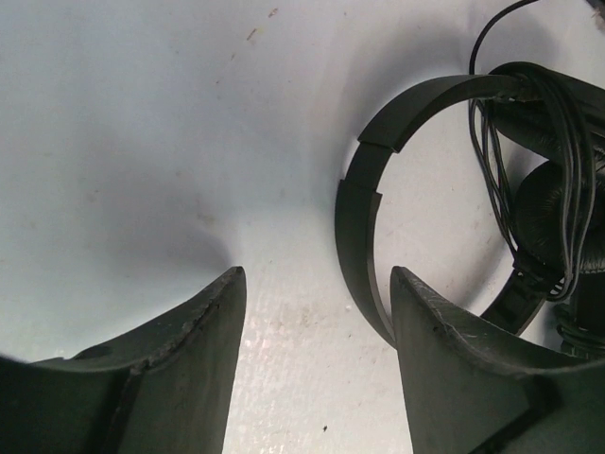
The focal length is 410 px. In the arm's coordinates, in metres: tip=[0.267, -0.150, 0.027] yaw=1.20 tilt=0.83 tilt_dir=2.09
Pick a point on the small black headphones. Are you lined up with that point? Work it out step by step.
Small black headphones: pixel (527, 96)
Going straight down, the gripper lands at: (287, 258)
Gap right in the picture ≈ 0.109 m
Gap up in the picture ≈ 0.065 m
Picture right, in the arm's axes = (cos(yaw), sin(yaw)) = (cos(1.20), sin(1.20)) = (0.362, 0.932)
Picture up, in the arm's axes = (-sin(yaw), cos(yaw)) = (-0.932, 0.362)
Move = gap right · picture right + gap up · picture up = 0.109 · (0.362, 0.932) + 0.065 · (-0.932, 0.362) = (-0.021, 0.125) m
New position = tip + move = (0.267, -0.150) + (-0.021, 0.125) = (0.246, -0.025) m
Length of the move = √((-0.021)² + 0.125²) = 0.127 m
Lined up (within 0.02 m)? 0.127 ≥ 0.02, so no
